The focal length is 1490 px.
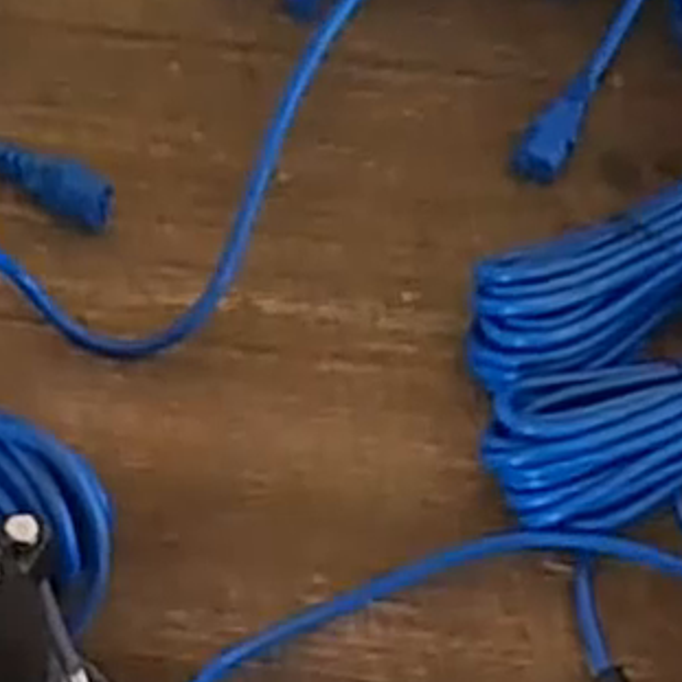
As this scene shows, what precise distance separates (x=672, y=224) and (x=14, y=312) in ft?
1.023

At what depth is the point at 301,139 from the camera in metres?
0.757

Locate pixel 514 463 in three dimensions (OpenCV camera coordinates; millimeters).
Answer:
(74, 53, 636)

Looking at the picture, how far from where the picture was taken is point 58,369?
0.685 m

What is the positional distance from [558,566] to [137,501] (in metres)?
0.186

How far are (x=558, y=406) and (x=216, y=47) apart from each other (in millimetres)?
277

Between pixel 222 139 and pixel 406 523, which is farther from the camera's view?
pixel 222 139

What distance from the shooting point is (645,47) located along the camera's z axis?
31.20 inches

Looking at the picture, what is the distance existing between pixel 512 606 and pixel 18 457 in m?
0.216

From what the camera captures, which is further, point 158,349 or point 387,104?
point 387,104

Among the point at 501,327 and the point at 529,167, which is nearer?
the point at 501,327

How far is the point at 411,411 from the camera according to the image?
68.4cm

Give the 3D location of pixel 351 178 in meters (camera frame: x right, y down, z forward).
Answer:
(0.006, -0.081, 0.748)

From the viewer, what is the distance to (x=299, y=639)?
24.57 inches

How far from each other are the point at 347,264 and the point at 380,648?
0.632 ft

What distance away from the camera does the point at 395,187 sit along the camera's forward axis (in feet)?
2.447

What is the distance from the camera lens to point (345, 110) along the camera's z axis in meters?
0.767

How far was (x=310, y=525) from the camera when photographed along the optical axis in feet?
2.144

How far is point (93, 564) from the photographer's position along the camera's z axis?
59.3cm

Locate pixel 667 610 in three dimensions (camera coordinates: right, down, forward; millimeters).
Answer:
(141, 116, 638)

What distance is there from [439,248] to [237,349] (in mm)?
113
